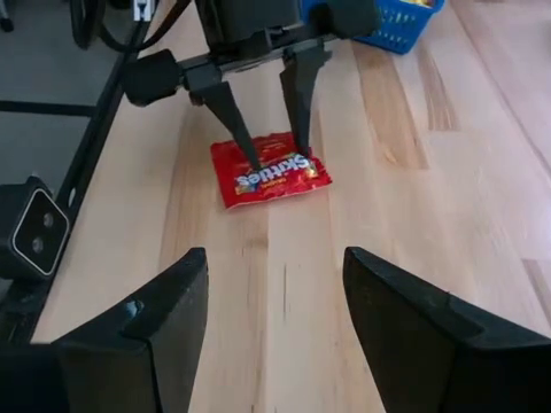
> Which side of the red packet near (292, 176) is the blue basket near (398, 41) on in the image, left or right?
Right.
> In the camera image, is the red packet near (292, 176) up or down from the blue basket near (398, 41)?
Down.
